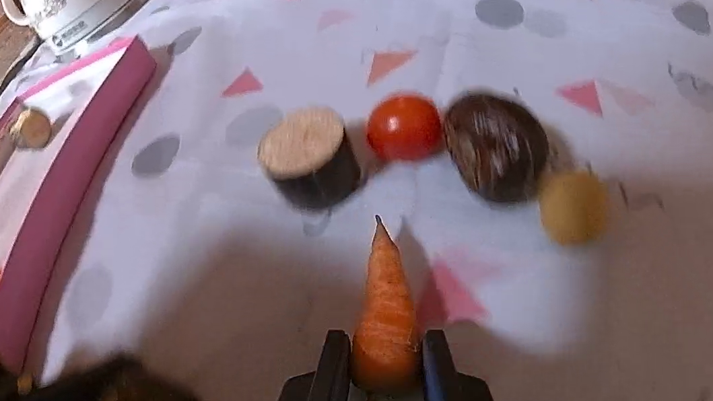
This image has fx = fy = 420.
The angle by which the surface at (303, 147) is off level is 6°.
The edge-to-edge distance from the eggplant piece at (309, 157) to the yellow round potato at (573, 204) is 0.068 m.
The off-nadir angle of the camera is 38°.
